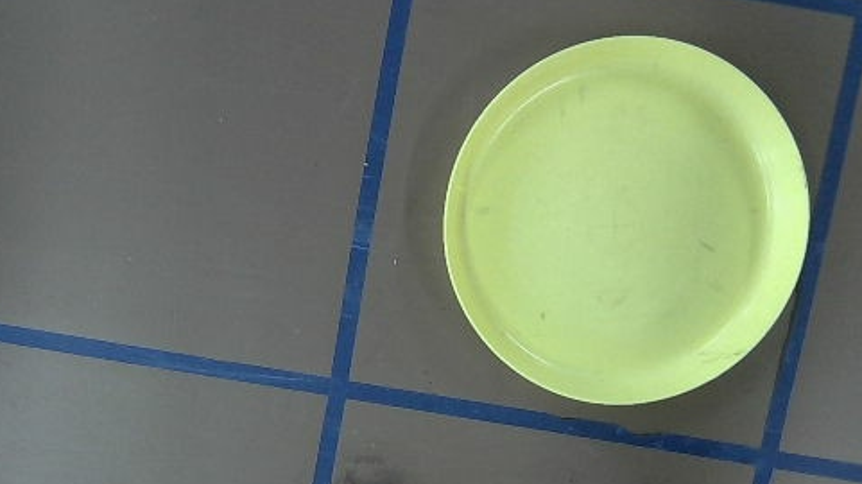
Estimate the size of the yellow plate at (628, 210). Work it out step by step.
True size ≈ 18.4 cm
Edge pixels: (626, 36), (626, 402)
Size in pixels = 402 − 36 = 366 px
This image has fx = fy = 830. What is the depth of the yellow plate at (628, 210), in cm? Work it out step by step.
Depth = focal length × true size / size in pixels = 830 × 18.4 / 366 = 41.7 cm
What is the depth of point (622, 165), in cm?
42.7
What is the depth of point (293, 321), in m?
0.442
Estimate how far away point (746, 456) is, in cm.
44.8
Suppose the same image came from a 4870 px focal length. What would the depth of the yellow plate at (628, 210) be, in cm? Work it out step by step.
Depth = focal length × true size / size in pixels = 4870 × 18.4 / 366 = 244.8 cm
